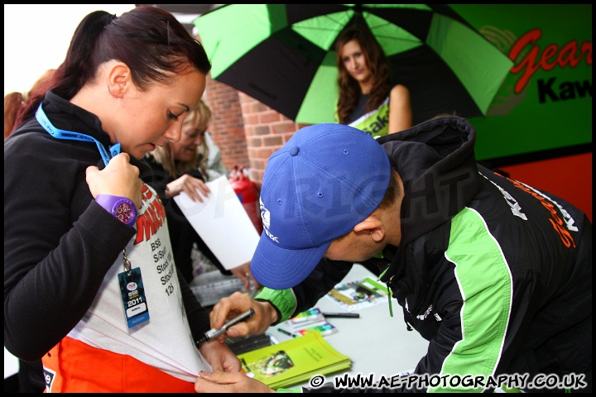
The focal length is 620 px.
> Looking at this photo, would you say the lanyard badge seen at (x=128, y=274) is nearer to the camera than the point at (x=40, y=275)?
nope
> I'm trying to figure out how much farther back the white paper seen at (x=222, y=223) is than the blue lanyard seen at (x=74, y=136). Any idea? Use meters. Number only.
0.531
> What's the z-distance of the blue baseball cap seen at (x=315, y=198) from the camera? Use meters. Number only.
0.966
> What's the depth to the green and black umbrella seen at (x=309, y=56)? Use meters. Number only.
2.219
